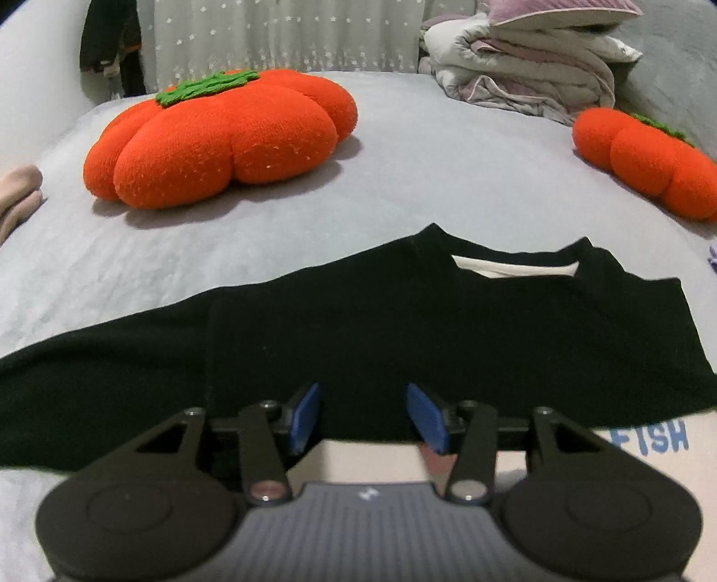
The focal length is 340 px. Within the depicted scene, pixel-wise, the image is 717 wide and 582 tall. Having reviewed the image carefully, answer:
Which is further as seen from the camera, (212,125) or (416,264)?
(212,125)

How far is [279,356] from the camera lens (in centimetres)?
18.4

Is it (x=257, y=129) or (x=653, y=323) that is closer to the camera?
(x=653, y=323)

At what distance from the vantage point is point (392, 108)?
0.634 m

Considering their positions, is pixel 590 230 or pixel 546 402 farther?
pixel 590 230

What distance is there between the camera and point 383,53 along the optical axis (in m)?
1.814

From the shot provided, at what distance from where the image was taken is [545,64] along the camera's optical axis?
2.153 feet

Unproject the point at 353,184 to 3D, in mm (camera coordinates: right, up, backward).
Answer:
(-6, 115, -354)

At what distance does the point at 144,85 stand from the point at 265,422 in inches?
104.42

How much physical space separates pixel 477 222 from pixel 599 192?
0.283 metres

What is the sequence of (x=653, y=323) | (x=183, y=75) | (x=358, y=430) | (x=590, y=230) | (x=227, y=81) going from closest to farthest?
(x=358, y=430) < (x=653, y=323) < (x=590, y=230) < (x=227, y=81) < (x=183, y=75)

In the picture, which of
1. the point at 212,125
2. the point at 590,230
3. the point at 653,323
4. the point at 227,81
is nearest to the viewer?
the point at 653,323

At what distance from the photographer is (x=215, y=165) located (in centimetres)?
28.9

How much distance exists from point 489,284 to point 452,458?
0.416 ft

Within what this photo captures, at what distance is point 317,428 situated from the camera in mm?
156

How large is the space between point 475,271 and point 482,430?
0.613 ft

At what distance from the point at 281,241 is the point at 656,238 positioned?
471 mm

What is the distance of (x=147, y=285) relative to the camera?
9.23 inches

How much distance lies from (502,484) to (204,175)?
0.335m

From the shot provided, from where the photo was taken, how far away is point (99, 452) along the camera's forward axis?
0.131 m

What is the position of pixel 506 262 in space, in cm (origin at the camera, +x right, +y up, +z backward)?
(12.0, 2.4, -25.8)

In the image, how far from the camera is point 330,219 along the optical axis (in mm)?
300

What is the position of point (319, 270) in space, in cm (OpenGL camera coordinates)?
(-2.8, 1.5, -24.3)
